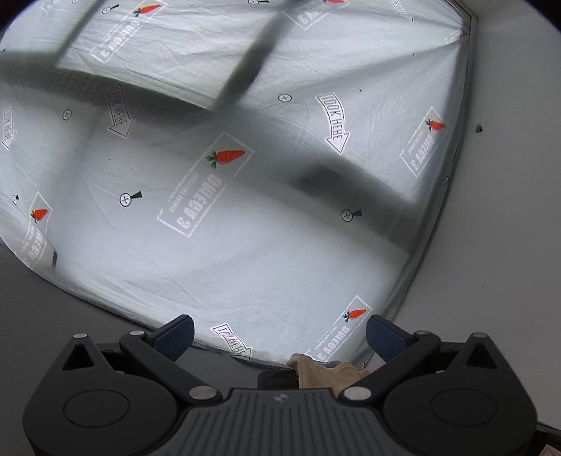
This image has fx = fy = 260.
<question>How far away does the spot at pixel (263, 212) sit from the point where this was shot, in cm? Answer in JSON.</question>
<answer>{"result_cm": 52.8}</answer>
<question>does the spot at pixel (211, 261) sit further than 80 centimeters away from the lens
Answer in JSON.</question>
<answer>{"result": false}</answer>
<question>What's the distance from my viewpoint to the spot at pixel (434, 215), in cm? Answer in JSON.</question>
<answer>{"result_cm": 61.3}</answer>
